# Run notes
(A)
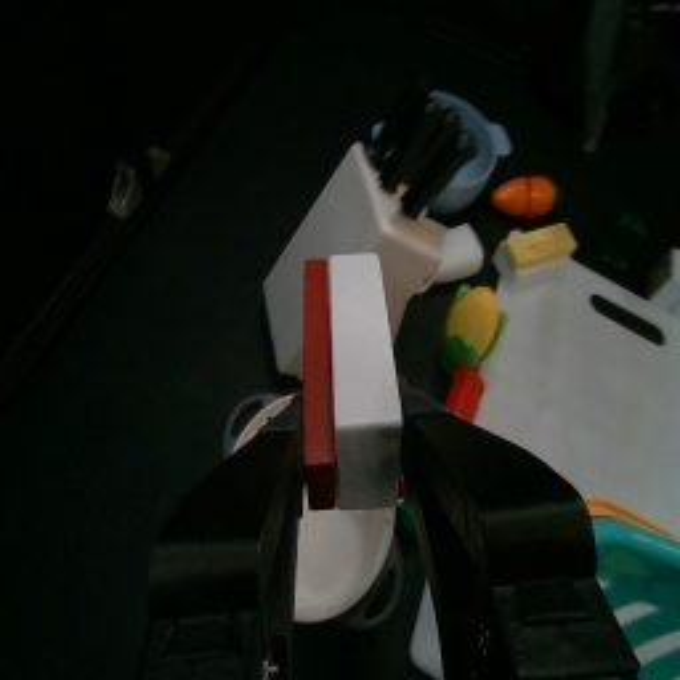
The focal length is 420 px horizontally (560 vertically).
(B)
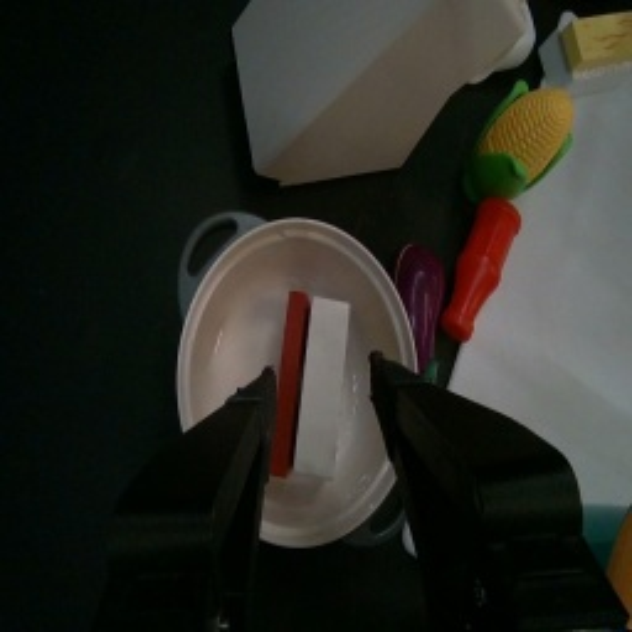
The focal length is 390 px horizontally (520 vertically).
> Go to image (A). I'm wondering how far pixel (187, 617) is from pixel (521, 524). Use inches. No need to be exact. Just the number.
2
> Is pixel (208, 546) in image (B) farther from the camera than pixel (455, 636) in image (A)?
No.
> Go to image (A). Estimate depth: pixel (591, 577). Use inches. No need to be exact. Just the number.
3
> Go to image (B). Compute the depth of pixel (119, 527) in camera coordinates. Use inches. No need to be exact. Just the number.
3
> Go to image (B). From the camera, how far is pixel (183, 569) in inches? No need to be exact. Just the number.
3
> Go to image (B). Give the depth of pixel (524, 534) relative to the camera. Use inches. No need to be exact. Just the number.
3
